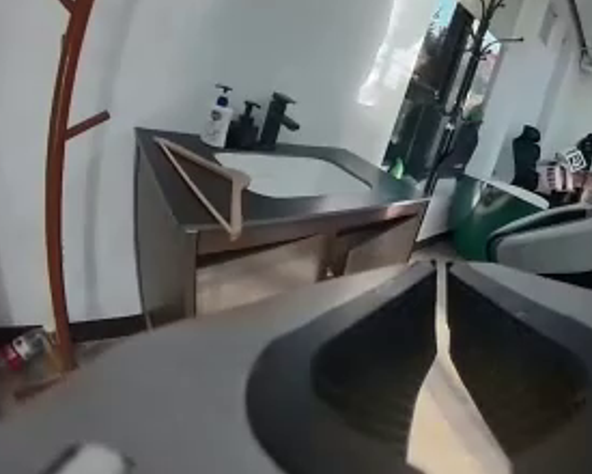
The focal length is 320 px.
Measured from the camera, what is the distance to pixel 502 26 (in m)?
1.88

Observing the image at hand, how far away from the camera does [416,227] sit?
3.654ft

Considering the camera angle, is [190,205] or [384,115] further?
[384,115]

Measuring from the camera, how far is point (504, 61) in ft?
6.94

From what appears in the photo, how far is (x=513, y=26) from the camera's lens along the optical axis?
1966mm

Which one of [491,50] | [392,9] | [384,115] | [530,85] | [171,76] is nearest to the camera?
[171,76]

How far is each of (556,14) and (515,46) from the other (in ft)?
3.53

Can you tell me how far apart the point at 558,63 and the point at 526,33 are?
1323 mm

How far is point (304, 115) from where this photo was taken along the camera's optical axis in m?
1.17

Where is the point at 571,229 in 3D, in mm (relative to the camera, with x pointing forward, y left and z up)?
(172, -178, -10)

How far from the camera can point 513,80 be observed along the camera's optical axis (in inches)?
86.50

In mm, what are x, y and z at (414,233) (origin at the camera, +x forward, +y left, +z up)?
(1129, -401, -4)

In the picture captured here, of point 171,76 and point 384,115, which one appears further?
point 384,115

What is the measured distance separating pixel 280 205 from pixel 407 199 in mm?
454

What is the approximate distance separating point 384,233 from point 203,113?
0.64 m

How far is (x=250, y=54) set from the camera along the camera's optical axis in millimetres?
937

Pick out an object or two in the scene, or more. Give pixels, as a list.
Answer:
- hanger [209, 186]
- rack [72, 80]

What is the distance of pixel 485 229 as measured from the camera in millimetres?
2035
